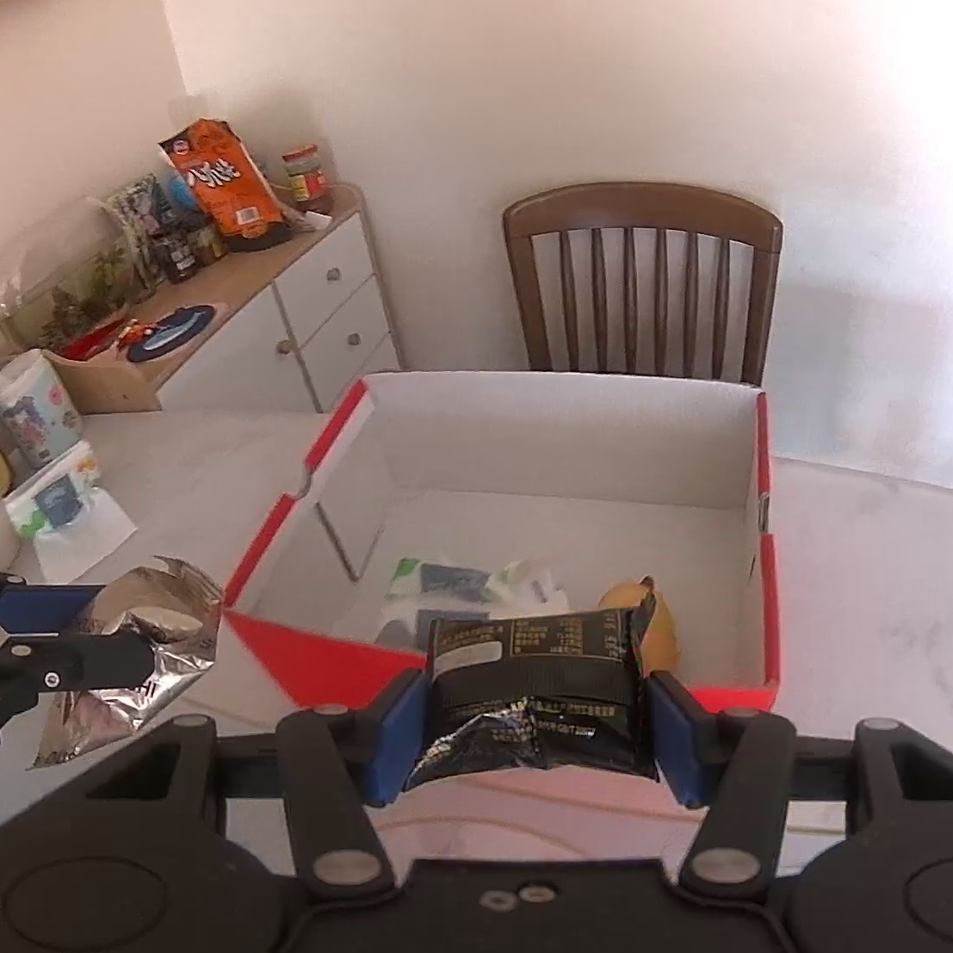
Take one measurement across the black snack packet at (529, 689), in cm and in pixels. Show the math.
Physical size ≈ 3.4 cm
Opposite edges: (526, 618), (533, 767)
Apparent size = √((533 - 526)² + (767 - 618)²) = 149 px
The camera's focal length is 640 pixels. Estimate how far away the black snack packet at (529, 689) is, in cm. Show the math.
Depth = focal length · physical size / apparent size = 640 · 3.4 / 149 = 14.6 cm
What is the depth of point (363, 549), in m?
0.458
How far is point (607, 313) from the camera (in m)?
1.090
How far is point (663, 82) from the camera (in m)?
0.784
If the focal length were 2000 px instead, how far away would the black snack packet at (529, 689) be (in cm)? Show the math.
Depth = focal length · physical size / apparent size = 2000 · 3.4 / 149 = 45.6 cm
